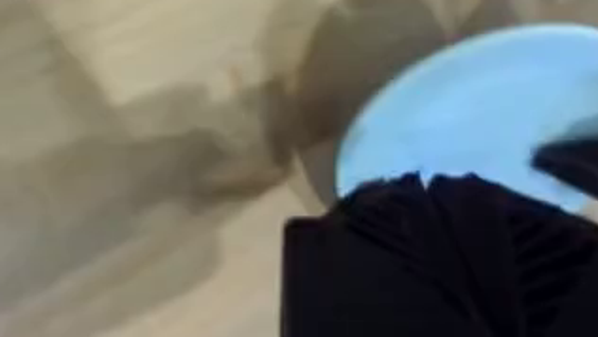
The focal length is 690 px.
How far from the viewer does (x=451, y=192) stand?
17.9 cm

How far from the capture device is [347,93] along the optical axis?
0.263 meters

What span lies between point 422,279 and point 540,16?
0.247 meters

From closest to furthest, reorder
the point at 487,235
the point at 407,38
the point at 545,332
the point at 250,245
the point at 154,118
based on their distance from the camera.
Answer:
1. the point at 545,332
2. the point at 487,235
3. the point at 154,118
4. the point at 250,245
5. the point at 407,38

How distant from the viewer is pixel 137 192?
207mm

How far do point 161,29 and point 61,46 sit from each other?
31 millimetres

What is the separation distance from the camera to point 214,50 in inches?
8.30

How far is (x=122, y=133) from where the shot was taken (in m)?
0.196

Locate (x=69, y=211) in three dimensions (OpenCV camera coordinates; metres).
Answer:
(-0.065, 0.012, 0.192)

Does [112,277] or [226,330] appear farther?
[226,330]

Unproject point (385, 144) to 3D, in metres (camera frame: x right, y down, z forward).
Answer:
(0.029, -0.008, 0.239)

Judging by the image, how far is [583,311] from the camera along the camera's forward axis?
0.140 metres

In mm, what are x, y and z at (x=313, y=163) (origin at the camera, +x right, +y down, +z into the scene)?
(5, -2, 262)

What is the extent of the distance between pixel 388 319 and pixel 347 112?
0.454ft

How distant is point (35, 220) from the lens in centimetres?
18.6

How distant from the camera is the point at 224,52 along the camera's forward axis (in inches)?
8.40

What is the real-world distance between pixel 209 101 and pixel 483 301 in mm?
109

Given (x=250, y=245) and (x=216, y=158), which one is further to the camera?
(x=250, y=245)

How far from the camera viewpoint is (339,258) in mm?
155

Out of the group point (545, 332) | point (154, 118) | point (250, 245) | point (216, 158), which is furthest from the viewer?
point (250, 245)

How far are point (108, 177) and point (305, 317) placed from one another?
8.7 centimetres

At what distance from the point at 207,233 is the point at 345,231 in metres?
0.081

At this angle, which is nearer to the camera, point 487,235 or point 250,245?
point 487,235
